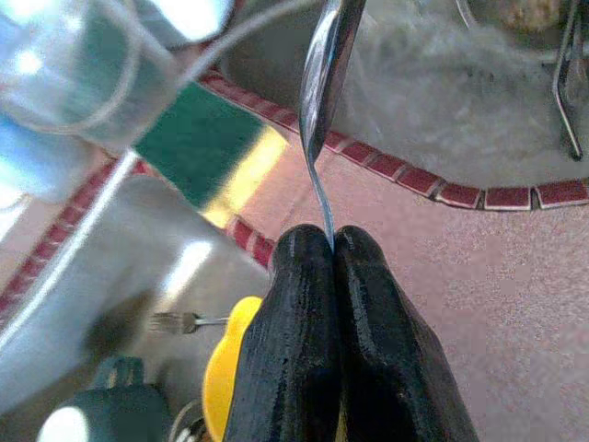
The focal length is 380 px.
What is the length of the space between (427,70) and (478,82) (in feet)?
0.16

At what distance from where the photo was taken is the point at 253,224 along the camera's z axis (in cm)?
22.4

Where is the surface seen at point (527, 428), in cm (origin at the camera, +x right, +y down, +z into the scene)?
(8.2, 7.4, 13.3)

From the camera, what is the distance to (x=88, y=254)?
32.9 cm

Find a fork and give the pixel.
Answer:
[179, 322]

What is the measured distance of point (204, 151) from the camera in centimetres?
23.0

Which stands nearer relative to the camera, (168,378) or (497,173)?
(497,173)

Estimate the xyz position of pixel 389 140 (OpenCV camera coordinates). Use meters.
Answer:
(0.079, -0.071, 0.323)

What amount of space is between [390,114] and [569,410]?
0.26 m

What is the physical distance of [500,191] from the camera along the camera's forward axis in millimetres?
166

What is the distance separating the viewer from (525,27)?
36.5 cm

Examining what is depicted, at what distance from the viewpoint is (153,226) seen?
0.35m

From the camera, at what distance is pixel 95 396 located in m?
0.33

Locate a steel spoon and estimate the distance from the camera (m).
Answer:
(330, 55), 0.098 m

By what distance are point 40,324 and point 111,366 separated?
0.07 meters

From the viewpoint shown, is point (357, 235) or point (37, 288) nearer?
point (357, 235)

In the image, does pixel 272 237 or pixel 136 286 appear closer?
pixel 272 237

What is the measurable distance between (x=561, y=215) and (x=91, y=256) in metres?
0.35

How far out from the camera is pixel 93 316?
368 mm
